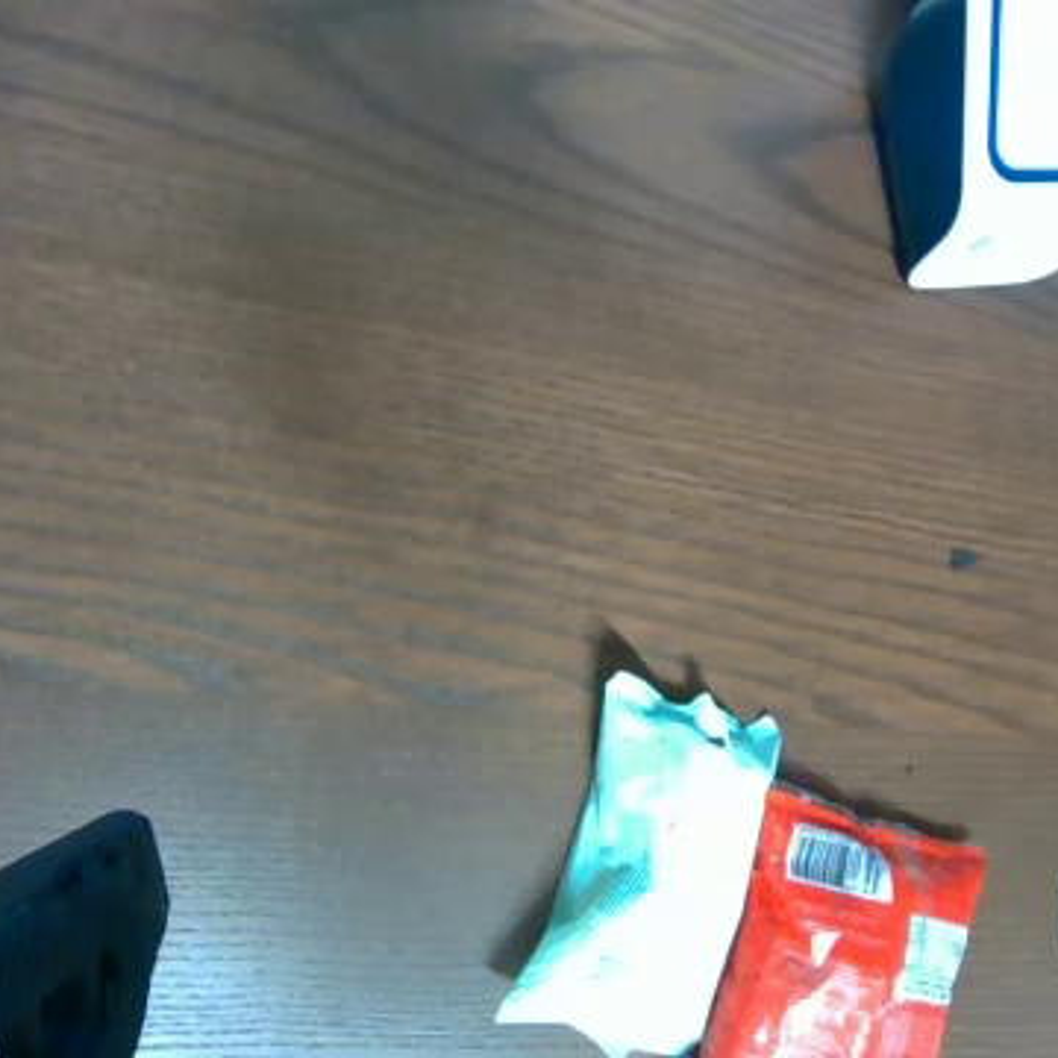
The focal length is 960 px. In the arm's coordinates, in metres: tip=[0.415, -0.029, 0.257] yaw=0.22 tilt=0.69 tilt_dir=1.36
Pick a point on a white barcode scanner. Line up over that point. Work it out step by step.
White barcode scanner: at (1006, 92)
Spot straight below the gripper: (359, 731)
Offset right in the image: about 0.230 m
Offset up in the image: about 0.252 m
Image right, in the arm's axes = (cos(yaw), sin(yaw)) = (cos(0.22), sin(0.22)) = (0.976, 0.218)
Image up, in the arm's axes = (-sin(yaw), cos(yaw)) = (-0.218, 0.976)
Move = offset right * image right + offset up * image up = 0.230 * (0.976, 0.218) + 0.252 * (-0.218, 0.976) = (0.170, 0.296) m
Target = tip + move = (0.415, -0.029) + (0.170, 0.296) = (0.585, 0.267) m
Distance to move = sqrt(0.170^2 + 0.296^2) = 0.341 m
Already lined up (within 0.02 m)? 0.341 >= 0.02, so no
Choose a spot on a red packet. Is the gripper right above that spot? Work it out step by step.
Red packet: at (865, 886)
Spot straight below the gripper: (359, 731)
Offset right in the image: about 0.188 m
Offset up in the image: about -0.058 m
Image right, in the arm's axes = (cos(yaw), sin(yaw)) = (cos(0.22), sin(0.22)) = (0.976, 0.218)
Image up, in the arm's axes = (-sin(yaw), cos(yaw)) = (-0.218, 0.976)
Move = offset right * image right + offset up * image up = 0.188 * (0.976, 0.218) + (-0.058) * (-0.218, 0.976) = (0.196, -0.016) m
Target = tip + move = (0.415, -0.029) + (0.196, -0.016) = (0.611, -0.045) m
Distance to move = sqrt(0.196^2 + (-0.016)^2) = 0.197 m
Lined up (within 0.02 m)? 0.197 >= 0.02, so no
